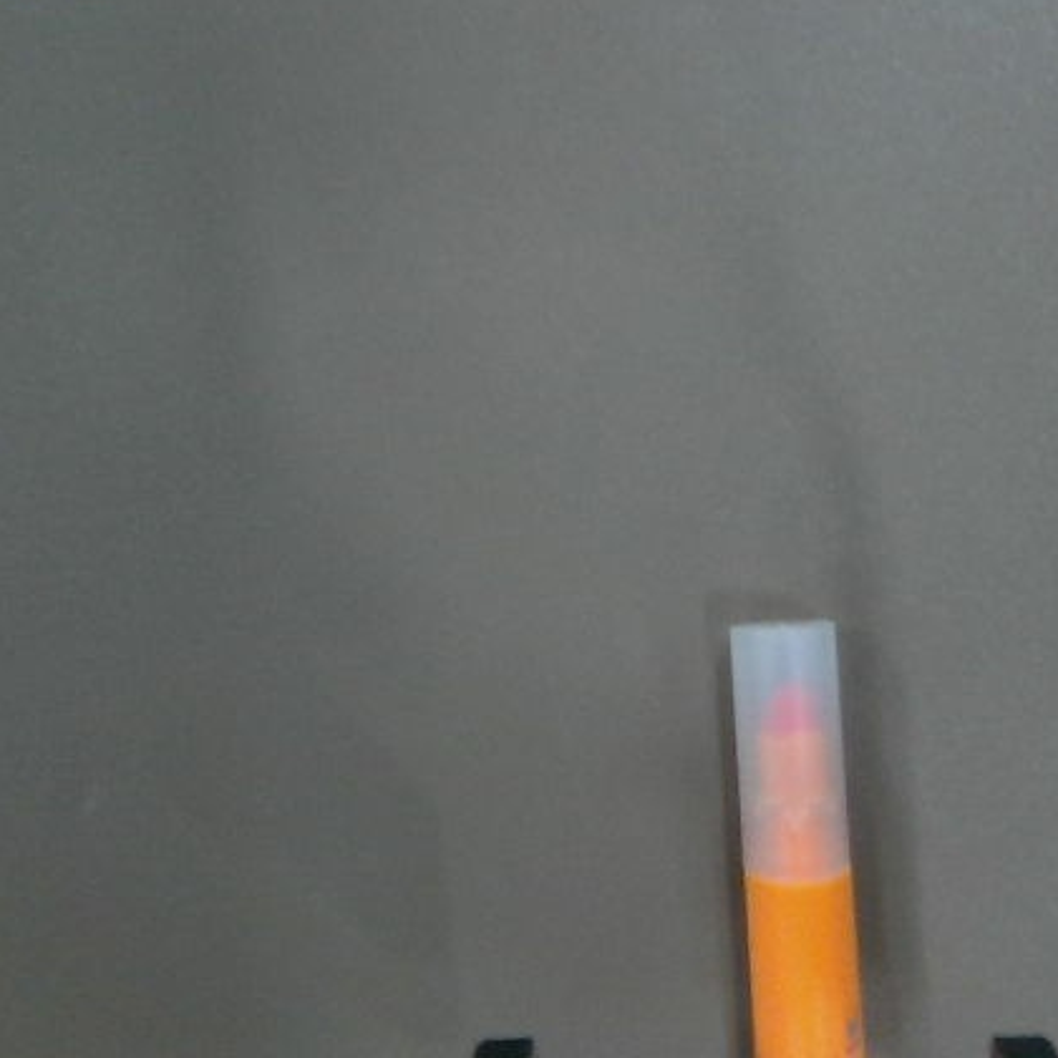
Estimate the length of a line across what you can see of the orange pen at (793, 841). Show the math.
Physical size: about 1.5 cm
Edges: (744, 844), (847, 838)
Size in pixels = sqrt((847 - 744)^2 + (844 - 838)^2) = 103 px
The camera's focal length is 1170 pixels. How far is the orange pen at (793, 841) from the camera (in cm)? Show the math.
Depth = focal length * physical size / size in pixels = 1170 * 1.5 / 103 = 17.0 cm
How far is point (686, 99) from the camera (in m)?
0.186
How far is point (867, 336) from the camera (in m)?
0.182
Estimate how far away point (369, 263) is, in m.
0.186
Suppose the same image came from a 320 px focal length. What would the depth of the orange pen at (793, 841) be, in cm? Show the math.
Depth = focal length * physical size / size in pixels = 320 * 1.5 / 103 = 4.7 cm
